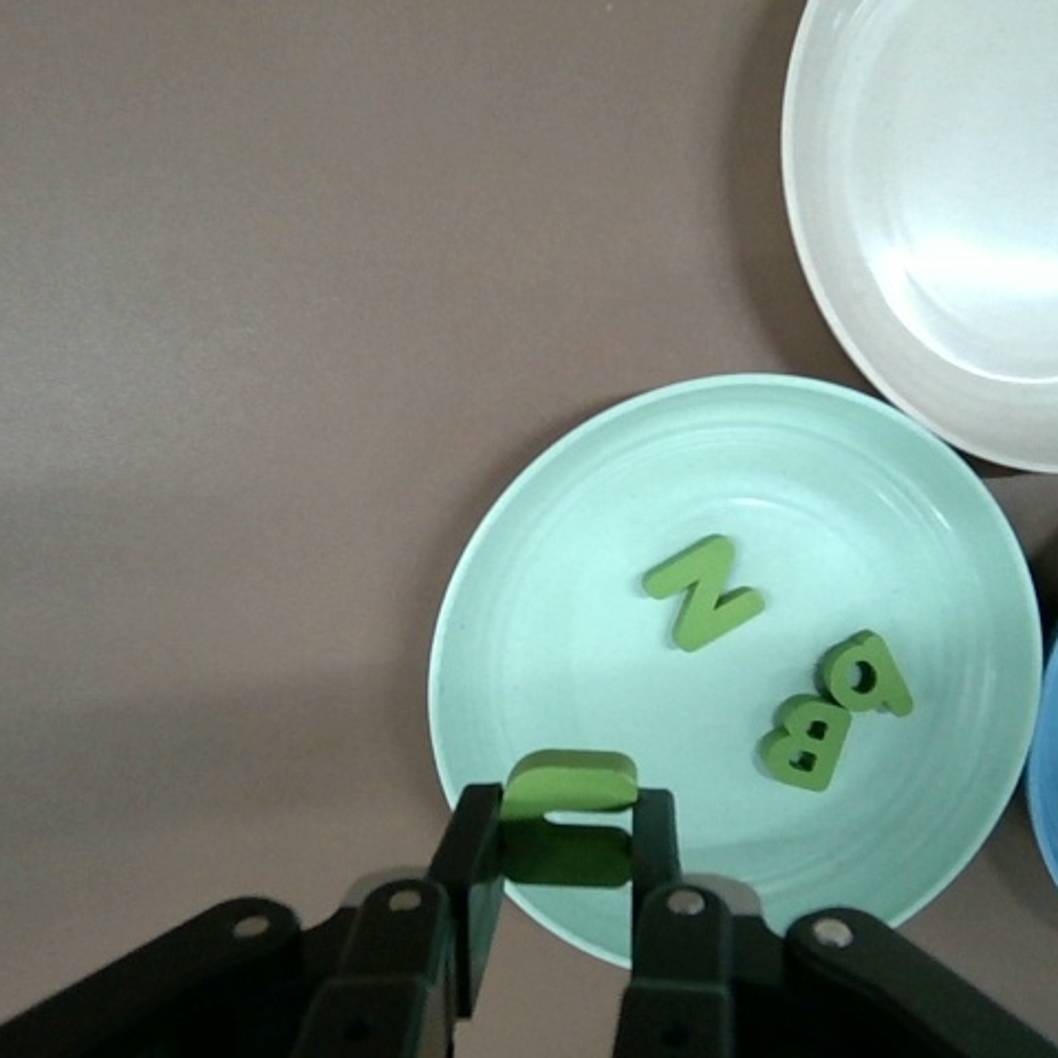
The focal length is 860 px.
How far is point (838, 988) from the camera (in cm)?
10.1
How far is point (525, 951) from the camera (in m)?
0.302
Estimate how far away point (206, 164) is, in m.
0.254
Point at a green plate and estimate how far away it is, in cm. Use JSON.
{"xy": [860, 523], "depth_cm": 28.3}
